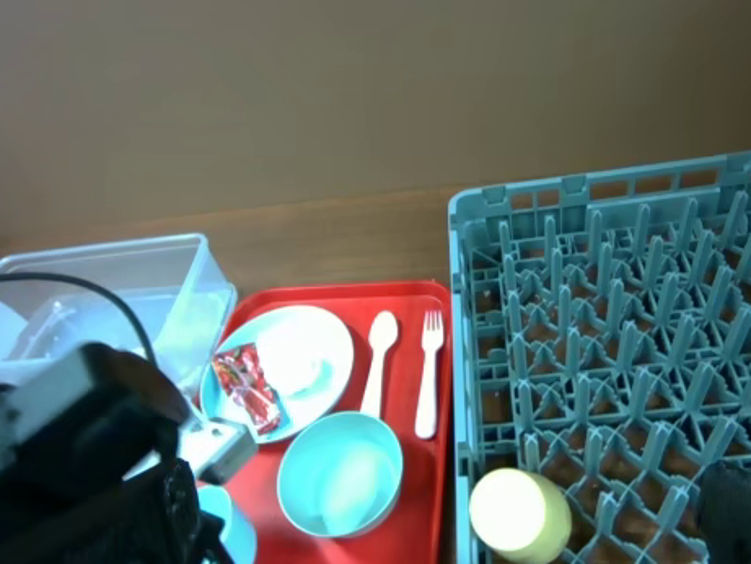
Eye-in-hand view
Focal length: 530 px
Tell me the sideways distance I'd have to cover to line up with the red tray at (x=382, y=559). No need to be exact.
Answer:
Left by 6 centimetres
Give me the side offset to the cup at (x=520, y=506), measured from the fingertips. No need to be exact.
Answer:
Right by 5 centimetres
Along the approach axis only, how far from the fingertips to the red tray? No need to be exact.
Answer:
26 centimetres
Depth to the cup at (x=520, y=506), please. No need to be exact.
Answer:
38 centimetres
